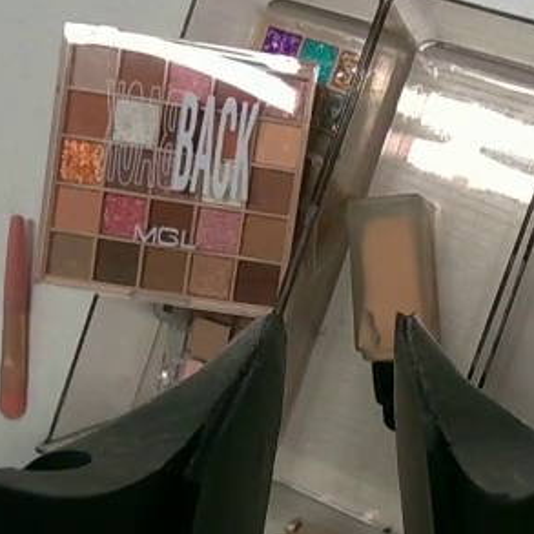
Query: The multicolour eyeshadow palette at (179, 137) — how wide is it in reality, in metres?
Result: 0.102 m
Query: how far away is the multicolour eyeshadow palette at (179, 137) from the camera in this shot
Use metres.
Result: 0.285 m
